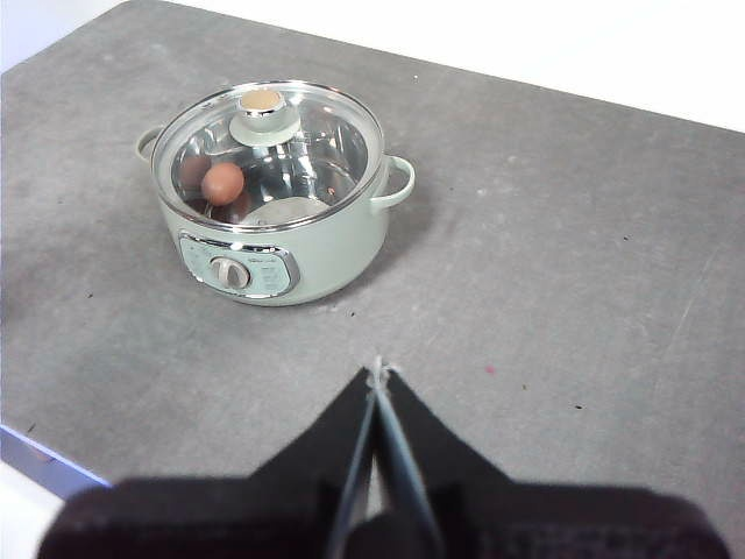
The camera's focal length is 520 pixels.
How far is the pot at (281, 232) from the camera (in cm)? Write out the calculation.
Real size ≈ 23.4 cm
Opposite edges: (175, 242), (382, 138)
Size in pixels = √((382 − 175)² + (242 − 138)²) = 232 px
Depth = focal length × real size ÷ size in pixels = 520 × 23.4 ÷ 232 = 52.4 cm
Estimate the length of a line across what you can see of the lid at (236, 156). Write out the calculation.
Real size ≈ 23.5 cm
Opposite edges: (153, 156), (381, 156)
Size in pixels = 381 − 153 = 228 px
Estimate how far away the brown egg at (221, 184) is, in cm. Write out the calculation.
Real size ≈ 5.1 cm
Opposite edges: (207, 199), (239, 167)
Size in pixels = √((239 − 207)² + (199 − 167)²) = 45 px
Depth = focal length × real size ÷ size in pixels = 520 × 5.1 ÷ 45 = 58.9 cm
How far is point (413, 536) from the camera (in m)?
0.083
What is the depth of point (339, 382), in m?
0.526
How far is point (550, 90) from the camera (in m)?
0.825
